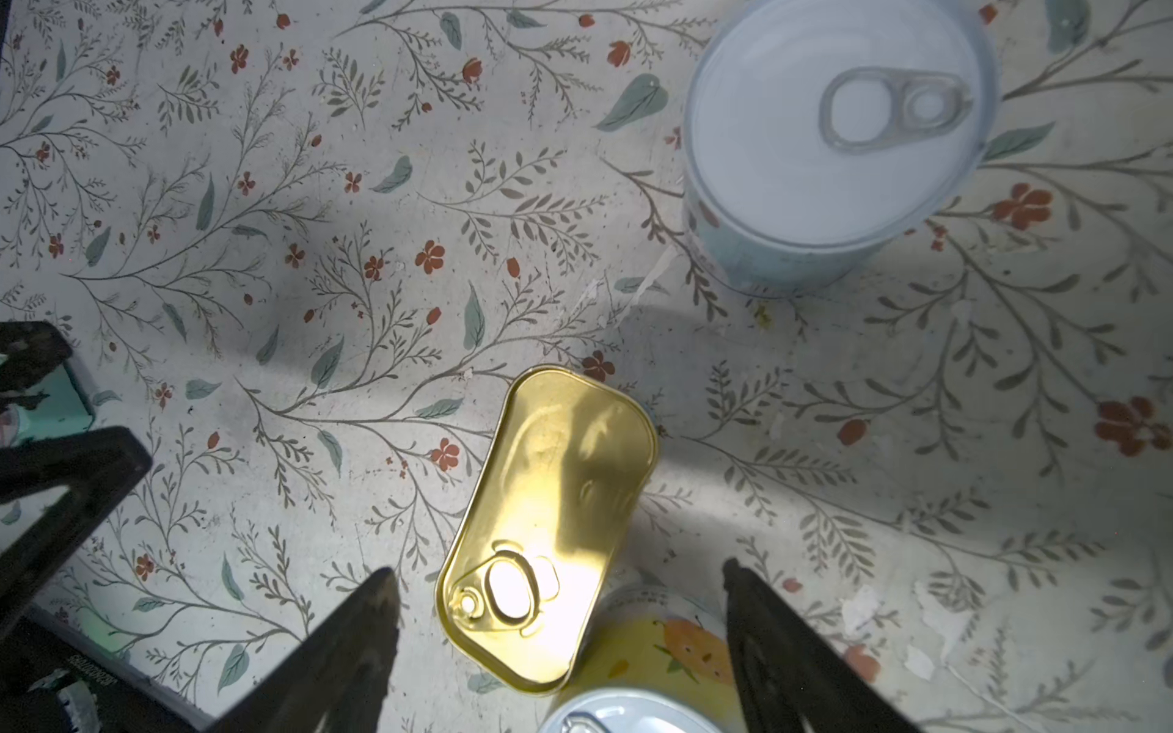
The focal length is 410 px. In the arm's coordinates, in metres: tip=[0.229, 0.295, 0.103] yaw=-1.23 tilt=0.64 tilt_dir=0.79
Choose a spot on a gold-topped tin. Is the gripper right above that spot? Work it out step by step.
Gold-topped tin: at (572, 456)
Spot straight below the gripper: (600, 534)
Gap right in the picture ~ -0.010 m
Gap up in the picture ~ 0.024 m
Picture right, in the arm's axes = (cos(yaw), sin(yaw)) = (cos(-1.23), sin(-1.23)) = (0.334, -0.942)
Picture up, in the arm's axes = (-sin(yaw), cos(yaw)) = (0.942, 0.334)
Move = gap right * picture right + gap up * picture up = -0.010 * (0.334, -0.942) + 0.024 * (0.942, 0.334) = (0.019, 0.017) m
New position = tip + move = (0.229, 0.295) + (0.019, 0.017) = (0.248, 0.312) m
Distance to move = sqrt(0.019**2 + 0.017**2) = 0.025 m
Lined up (within 0.02 m)? 0.025 >= 0.02, so no
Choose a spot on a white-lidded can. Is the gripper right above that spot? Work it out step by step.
White-lidded can: at (840, 108)
Spot straight below the gripper: (600, 534)
Gap right in the picture ~ 0.071 m
Gap up in the picture ~ 0.115 m
Picture right, in the arm's axes = (cos(yaw), sin(yaw)) = (cos(-1.23), sin(-1.23)) = (0.334, -0.942)
Picture up, in the arm's axes = (-sin(yaw), cos(yaw)) = (0.942, 0.334)
Move = gap right * picture right + gap up * picture up = 0.071 * (0.334, -0.942) + 0.115 * (0.942, 0.334) = (0.132, -0.028) m
New position = tip + move = (0.229, 0.295) + (0.132, -0.028) = (0.361, 0.267) m
Distance to move = sqrt(0.132**2 + (-0.028)**2) = 0.135 m
Lined up (within 0.02 m)? 0.135 >= 0.02, so no
